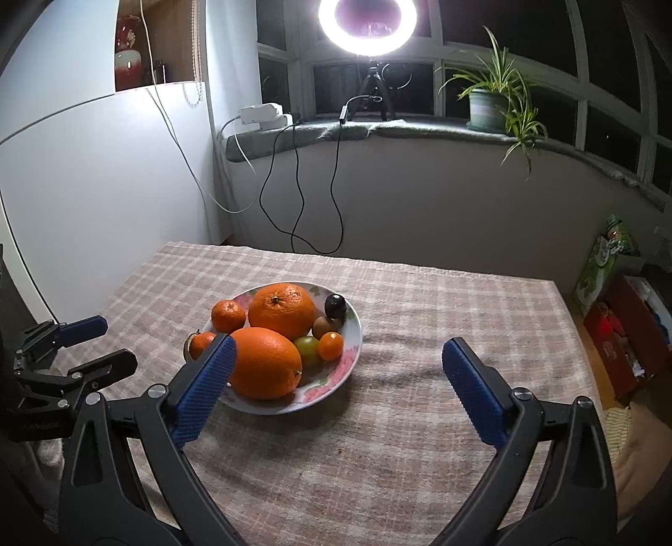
Report the depth value at the surface at (337, 181).
about 0.629 meters

Does this frame include the fruits?
yes

Let me know the depth of the surface at (187, 88).
about 0.494 meters

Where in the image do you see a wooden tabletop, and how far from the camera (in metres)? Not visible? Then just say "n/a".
n/a

Give the pixel coordinates of the flowered plate. Not visible? Then just say "n/a".
(351, 336)

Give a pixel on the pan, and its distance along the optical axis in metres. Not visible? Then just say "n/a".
n/a

